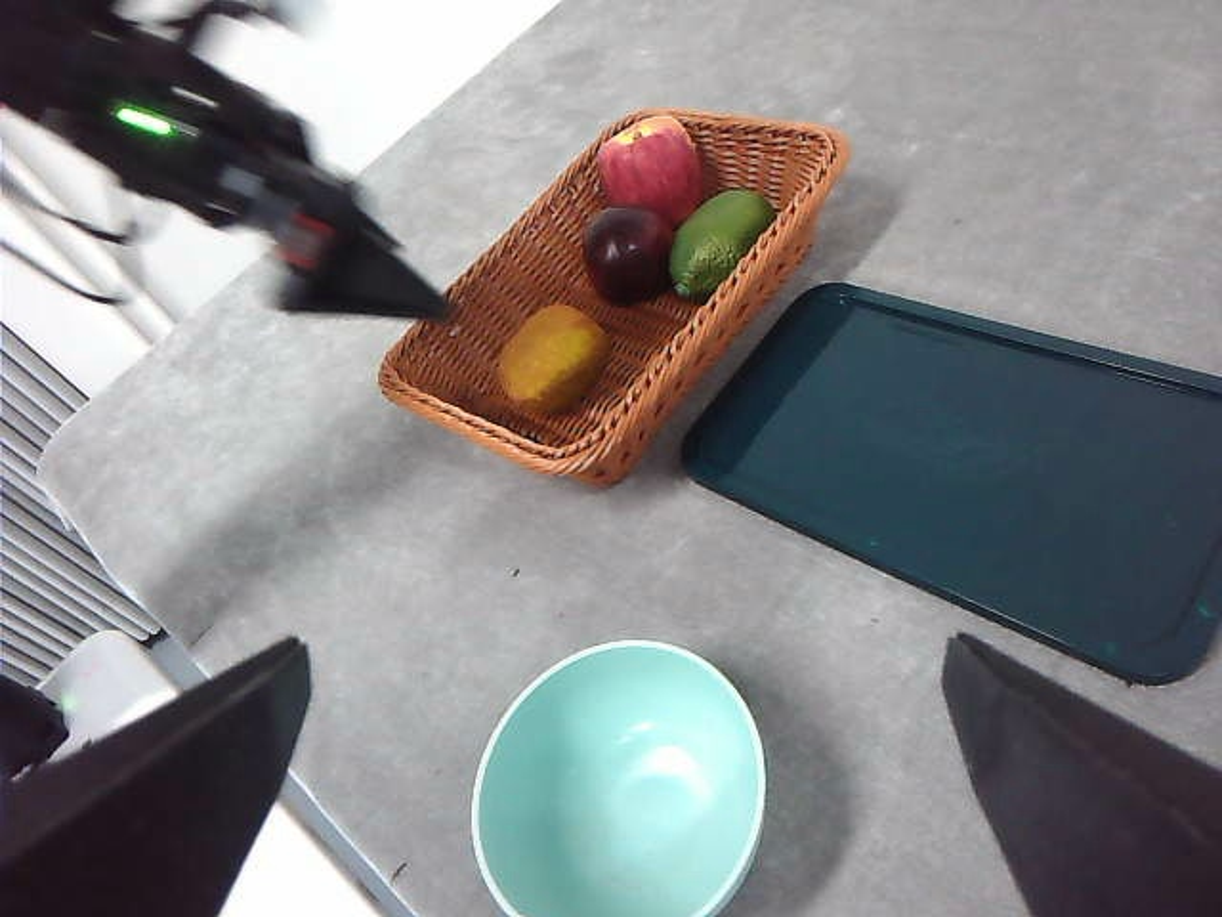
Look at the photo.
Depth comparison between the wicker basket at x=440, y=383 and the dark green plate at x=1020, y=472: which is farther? The wicker basket
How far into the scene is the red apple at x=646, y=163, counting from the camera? 56.1 cm
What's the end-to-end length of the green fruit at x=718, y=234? 7.3 cm
